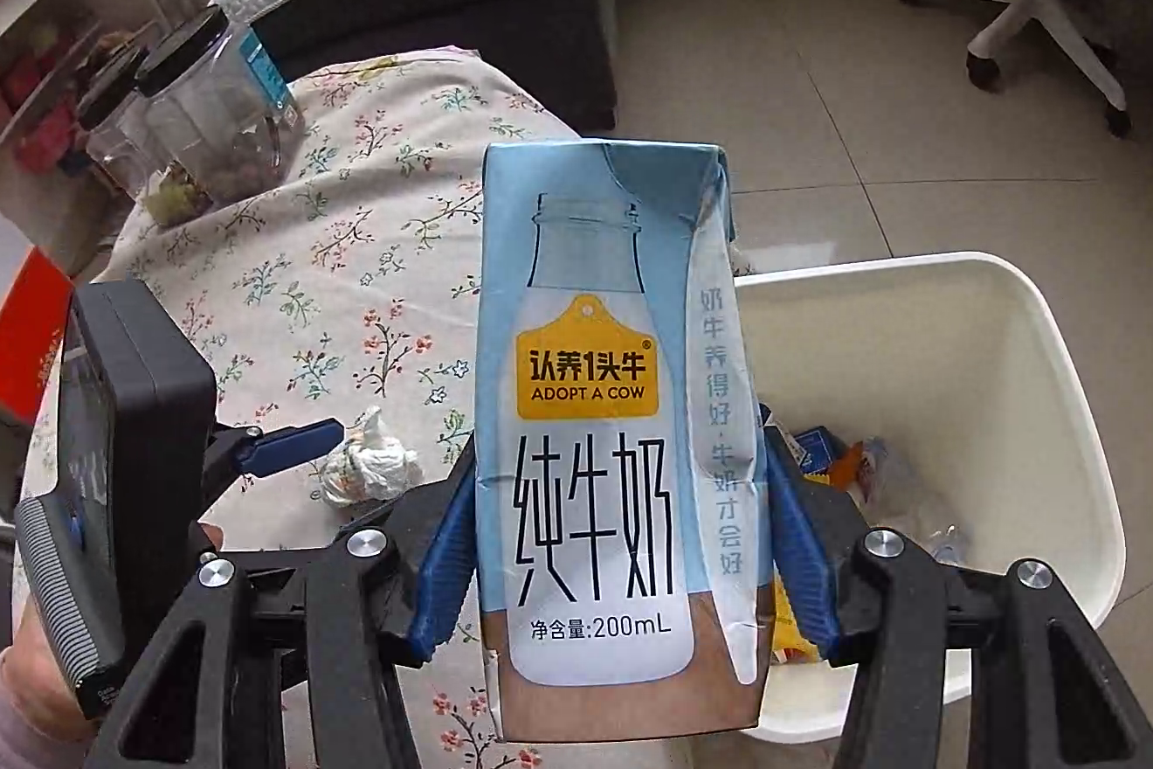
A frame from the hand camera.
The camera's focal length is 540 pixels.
closer to camera: the white bin or the white tissue? Answer in a sentence. -> It's the white tissue.
Width of the small milk carton please. Tell me briefly. -> Best guess: 52 millimetres.
Please determine how far apart the small milk carton at (626,601) and the white tissue at (369,467) are. Tell me briefly. -> 174 millimetres
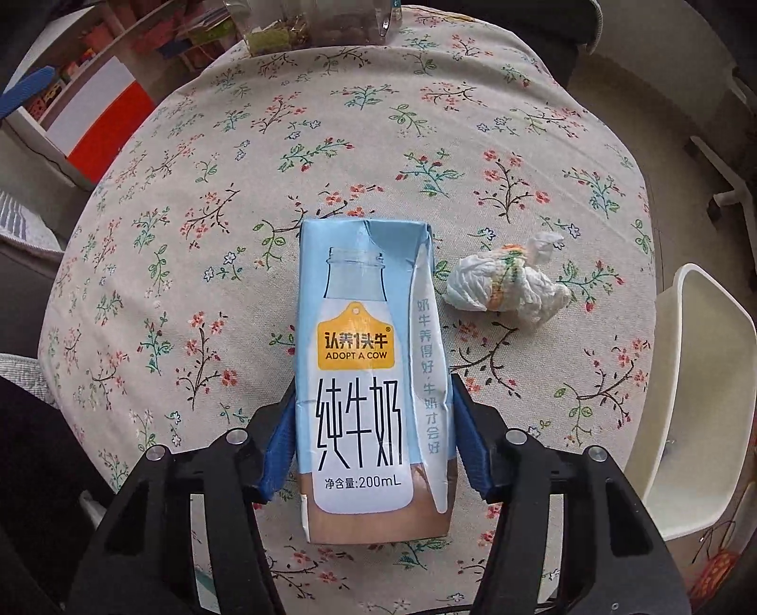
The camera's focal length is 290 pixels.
closer to camera: the white tissue or the small milk carton? Answer in a sentence. -> It's the small milk carton.
Please determine how far apart the small milk carton at (377,462) and the white tissue at (503,278) are. Tell me briefly. -> 91 millimetres
